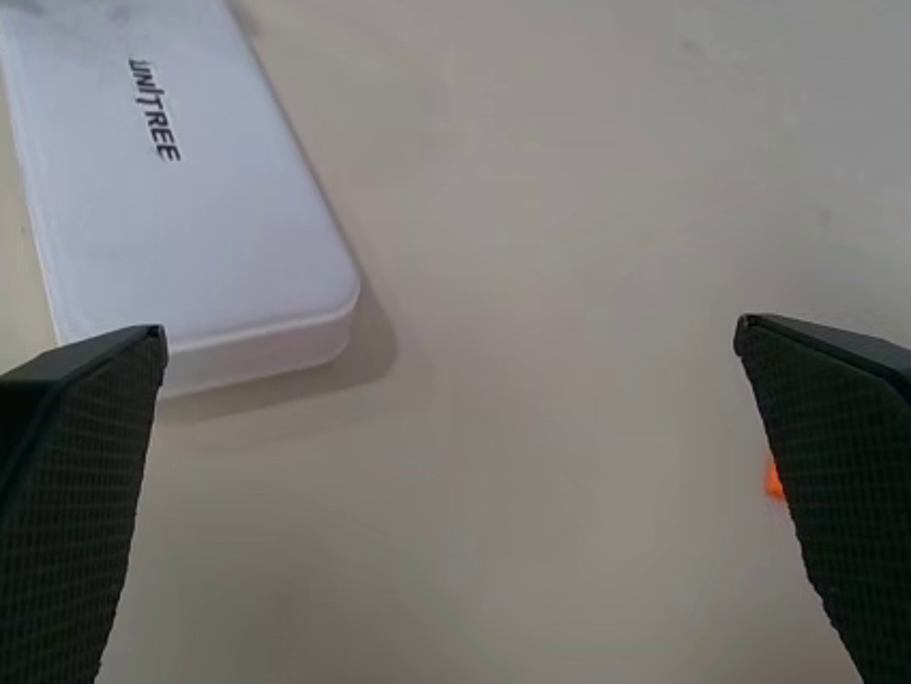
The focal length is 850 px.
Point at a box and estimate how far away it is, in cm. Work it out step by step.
Position in the image: (172, 168)
Opposite edges: (27, 194), (293, 138)
Size in pixels = √((293 − 27)² + (194 − 138)²) = 272 px
Real size ≈ 7.1 cm
Distance from the camera = focal length × real size / size in pixels = 850 × 7.1 / 272 = 22.2 cm
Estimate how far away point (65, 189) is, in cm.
20.8
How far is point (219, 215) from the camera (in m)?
0.210
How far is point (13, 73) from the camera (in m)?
0.233
